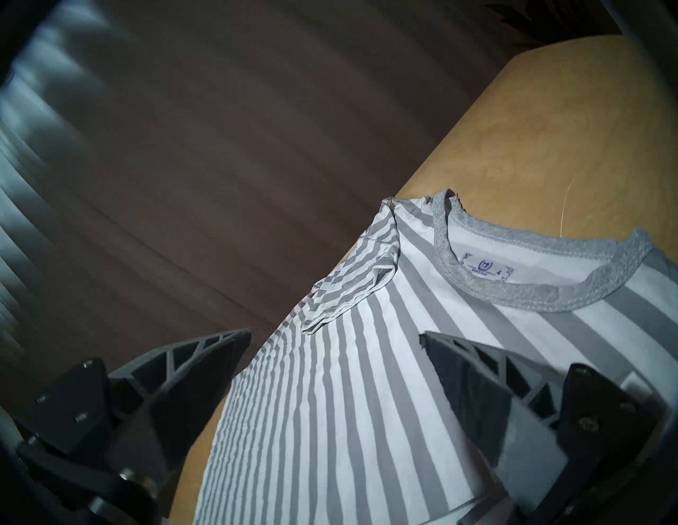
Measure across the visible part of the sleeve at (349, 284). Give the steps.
Actual size: about 20.7 cm
Endpoints: (311, 333), (396, 227)
Size in pixels = sqrt((396 - 311)^2 + (333 - 227)^2) = 136 px
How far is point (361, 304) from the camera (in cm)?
33.5
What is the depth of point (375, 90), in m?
0.818
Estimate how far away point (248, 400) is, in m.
0.460
